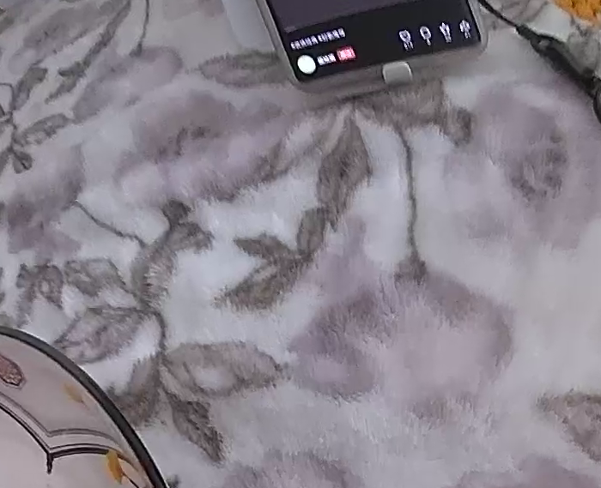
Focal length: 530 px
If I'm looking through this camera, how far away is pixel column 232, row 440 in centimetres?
Roughly 15.6 cm
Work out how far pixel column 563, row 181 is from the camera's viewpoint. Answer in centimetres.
Roughly 15.7 cm
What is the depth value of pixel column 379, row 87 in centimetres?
Roughly 18.9 cm
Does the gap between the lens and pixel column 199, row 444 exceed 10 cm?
Yes
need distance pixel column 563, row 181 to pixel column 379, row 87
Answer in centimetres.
Roughly 7.2 cm
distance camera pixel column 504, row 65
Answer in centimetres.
Roughly 18.0 cm
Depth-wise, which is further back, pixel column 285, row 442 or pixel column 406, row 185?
Pixel column 406, row 185
